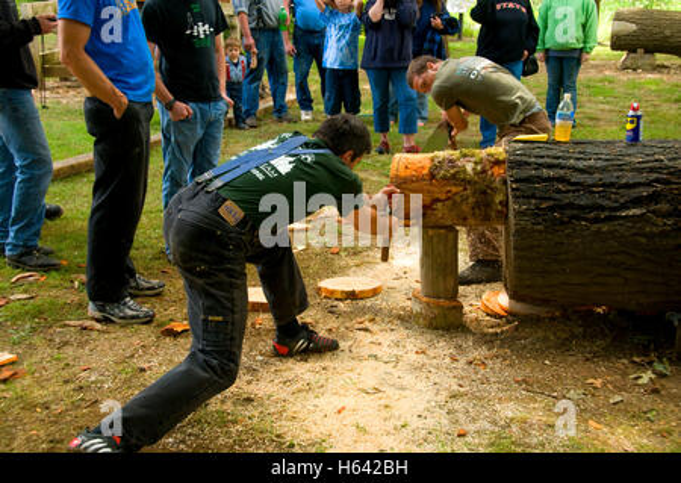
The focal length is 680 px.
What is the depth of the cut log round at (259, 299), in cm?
430.9
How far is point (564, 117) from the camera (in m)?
4.141
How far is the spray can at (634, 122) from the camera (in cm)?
390.6
